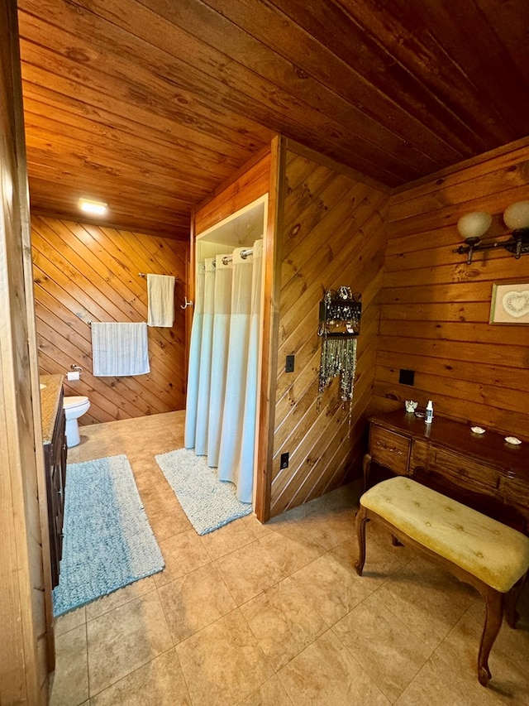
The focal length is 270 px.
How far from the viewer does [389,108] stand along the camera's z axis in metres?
1.35

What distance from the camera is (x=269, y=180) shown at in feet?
5.55

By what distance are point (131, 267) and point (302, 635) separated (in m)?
3.72

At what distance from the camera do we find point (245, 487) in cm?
207

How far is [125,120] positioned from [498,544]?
2797mm

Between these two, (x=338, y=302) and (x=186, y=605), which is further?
(x=338, y=302)

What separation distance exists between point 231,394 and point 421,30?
212cm

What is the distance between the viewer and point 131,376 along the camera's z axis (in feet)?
11.8

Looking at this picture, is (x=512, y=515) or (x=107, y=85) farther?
(x=512, y=515)

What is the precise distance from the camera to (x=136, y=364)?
3.54 metres

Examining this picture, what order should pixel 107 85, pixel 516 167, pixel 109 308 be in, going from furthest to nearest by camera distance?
pixel 109 308 → pixel 516 167 → pixel 107 85

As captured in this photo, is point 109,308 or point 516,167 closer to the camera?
point 516,167

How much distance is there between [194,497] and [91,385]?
2.14 metres

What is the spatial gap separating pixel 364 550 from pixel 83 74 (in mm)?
2747

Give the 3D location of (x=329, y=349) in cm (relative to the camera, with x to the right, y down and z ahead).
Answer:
(48, -2, 202)

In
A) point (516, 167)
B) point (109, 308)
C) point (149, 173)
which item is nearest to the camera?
point (516, 167)

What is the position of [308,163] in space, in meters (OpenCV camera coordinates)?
(0.28, -1.21, 1.73)

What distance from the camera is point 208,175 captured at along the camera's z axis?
6.93 ft

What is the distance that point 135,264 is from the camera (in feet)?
11.3

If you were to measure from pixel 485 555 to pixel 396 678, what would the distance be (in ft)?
1.98

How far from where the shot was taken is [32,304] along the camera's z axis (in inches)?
37.3

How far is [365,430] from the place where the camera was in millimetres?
2418

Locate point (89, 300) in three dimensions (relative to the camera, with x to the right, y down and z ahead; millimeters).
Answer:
(-2079, -629, 3221)
